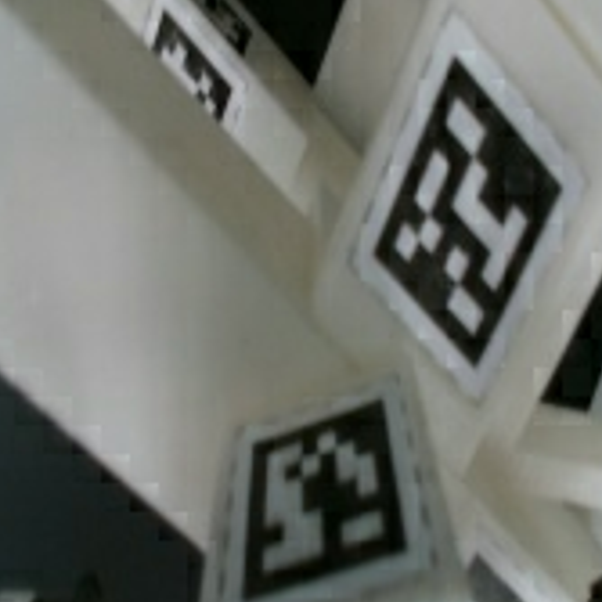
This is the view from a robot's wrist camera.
> Could you check which is nearer to the camera, the cube located at (347, 513) or point (142, 23)?
the cube located at (347, 513)
> Could you check which is nearer to the camera, point (135, 91) or point (340, 585)?
point (340, 585)
> Could you check which is nearer to the camera, point (127, 419) or point (196, 9)?
point (127, 419)
> distance camera point (59, 383)
8.7cm
> the depth at point (9, 182)?
8.1cm
> Straight-line distance, point (340, 585) to the cube located at (347, 513)?
0.7cm
> What's the spatial distance between point (9, 182) and point (59, 383)?
1.8cm
